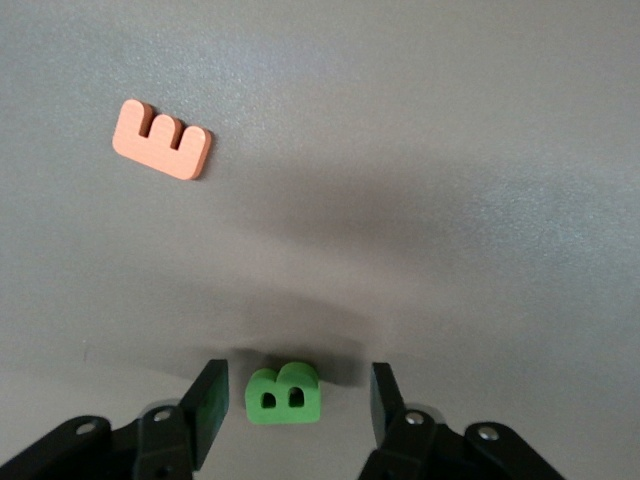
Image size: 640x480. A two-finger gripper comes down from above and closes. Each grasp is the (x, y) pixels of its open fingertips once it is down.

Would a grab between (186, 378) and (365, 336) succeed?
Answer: No

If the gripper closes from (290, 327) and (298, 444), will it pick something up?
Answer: Yes

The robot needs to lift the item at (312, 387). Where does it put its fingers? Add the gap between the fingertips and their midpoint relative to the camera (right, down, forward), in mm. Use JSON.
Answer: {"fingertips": [[277, 341], [291, 434]], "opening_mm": 46, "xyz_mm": [-17, 63, 167]}

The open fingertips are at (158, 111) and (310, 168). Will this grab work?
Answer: No

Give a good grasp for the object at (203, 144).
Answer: [[145, 194], [185, 86]]

